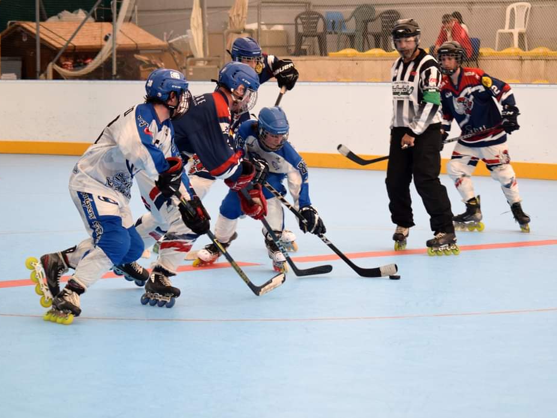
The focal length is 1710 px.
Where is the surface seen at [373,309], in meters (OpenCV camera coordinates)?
(0.47, 0.49, 8.34)

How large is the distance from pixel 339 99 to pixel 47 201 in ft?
22.2

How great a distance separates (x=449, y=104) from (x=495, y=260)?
110 inches

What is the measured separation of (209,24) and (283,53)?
1.67 m

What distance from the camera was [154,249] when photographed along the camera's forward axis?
11.3 metres

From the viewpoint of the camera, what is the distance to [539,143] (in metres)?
19.5

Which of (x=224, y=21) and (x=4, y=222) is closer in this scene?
(x=4, y=222)

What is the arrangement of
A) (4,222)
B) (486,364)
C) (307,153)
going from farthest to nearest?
(307,153), (4,222), (486,364)

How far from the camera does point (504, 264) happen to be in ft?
34.9

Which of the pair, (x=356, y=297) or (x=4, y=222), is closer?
(x=356, y=297)

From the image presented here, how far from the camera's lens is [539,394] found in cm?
583

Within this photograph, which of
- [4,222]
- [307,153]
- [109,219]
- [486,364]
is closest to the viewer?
[486,364]

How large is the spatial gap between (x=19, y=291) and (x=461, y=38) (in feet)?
40.8

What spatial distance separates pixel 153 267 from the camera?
8.65m

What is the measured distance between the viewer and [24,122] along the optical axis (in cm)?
2529

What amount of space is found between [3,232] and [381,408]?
739 centimetres

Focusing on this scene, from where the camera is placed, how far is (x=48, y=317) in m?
7.71

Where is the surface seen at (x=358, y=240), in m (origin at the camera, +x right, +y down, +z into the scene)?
(0.58, 0.23, 12.31)

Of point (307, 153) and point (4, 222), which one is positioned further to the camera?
point (307, 153)

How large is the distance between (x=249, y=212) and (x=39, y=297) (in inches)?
56.4

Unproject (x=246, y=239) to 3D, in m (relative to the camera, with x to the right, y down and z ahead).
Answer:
(-0.24, 0.22, 12.53)

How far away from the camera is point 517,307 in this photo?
8407 millimetres

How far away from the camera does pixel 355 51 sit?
72.4 feet
